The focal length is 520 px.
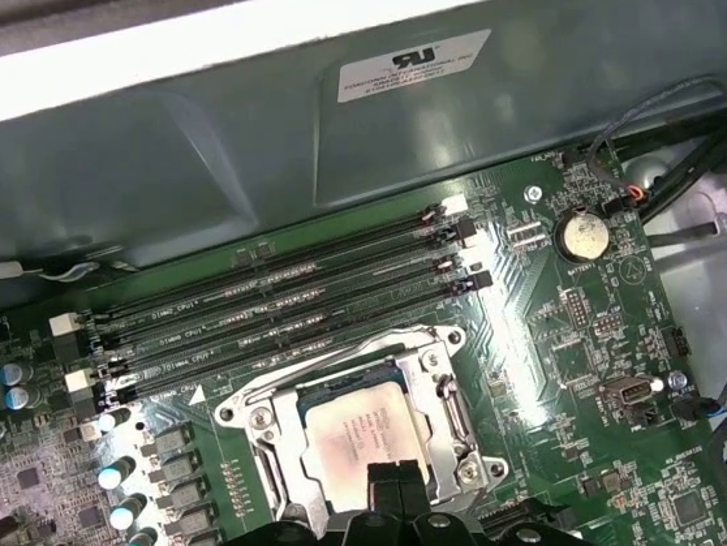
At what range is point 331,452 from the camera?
0.634 ft

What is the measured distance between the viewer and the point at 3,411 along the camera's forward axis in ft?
0.621

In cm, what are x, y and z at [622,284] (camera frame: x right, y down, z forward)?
(11.1, 0.5, 22.1)

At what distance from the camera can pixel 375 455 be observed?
19.5 cm

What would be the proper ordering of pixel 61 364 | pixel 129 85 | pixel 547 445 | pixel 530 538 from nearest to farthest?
pixel 129 85
pixel 530 538
pixel 61 364
pixel 547 445

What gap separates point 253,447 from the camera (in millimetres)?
194

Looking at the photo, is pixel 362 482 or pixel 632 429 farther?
pixel 632 429

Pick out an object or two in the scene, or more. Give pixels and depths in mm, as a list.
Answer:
- silvery chip (365, 437): 195 mm
- closed metal cover (454, 407): 202 mm
- green board (577, 353): 216 mm

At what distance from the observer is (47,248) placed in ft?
0.497

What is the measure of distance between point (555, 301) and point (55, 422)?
0.664ft

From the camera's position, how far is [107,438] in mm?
192

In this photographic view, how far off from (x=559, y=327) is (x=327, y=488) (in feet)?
0.375

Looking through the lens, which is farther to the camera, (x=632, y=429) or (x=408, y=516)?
(x=632, y=429)

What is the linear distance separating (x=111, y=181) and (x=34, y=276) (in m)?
0.075

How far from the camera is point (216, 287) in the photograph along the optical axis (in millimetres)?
201

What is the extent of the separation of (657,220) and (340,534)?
213 millimetres

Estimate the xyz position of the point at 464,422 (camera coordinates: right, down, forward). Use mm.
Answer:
(40, 59, 202)

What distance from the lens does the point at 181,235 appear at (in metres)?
0.182
